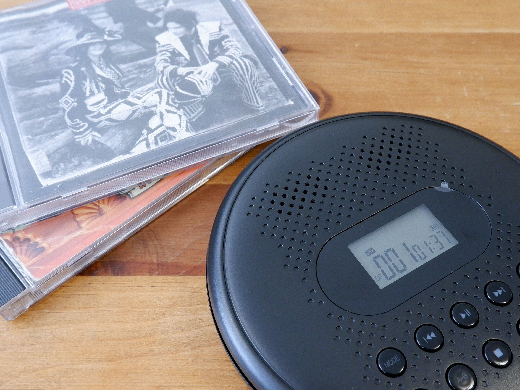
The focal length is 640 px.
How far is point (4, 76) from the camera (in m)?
0.28
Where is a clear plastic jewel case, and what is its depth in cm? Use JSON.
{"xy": [30, 241], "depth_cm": 25.1}
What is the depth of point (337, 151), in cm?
24.9
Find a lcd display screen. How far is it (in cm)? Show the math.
Pixel: (401, 246)
Edges: (361, 264), (444, 227)
Size in pixels = sqrt((444 - 361)^2 + (264 - 227)^2) = 91 px
True size ≈ 3.3 cm
Depth = focal length * true size / size in pixels = 640 * 3.3 / 91 = 23.2 cm
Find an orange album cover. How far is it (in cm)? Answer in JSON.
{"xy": [43, 233], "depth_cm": 25.4}
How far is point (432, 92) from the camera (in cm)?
30.7
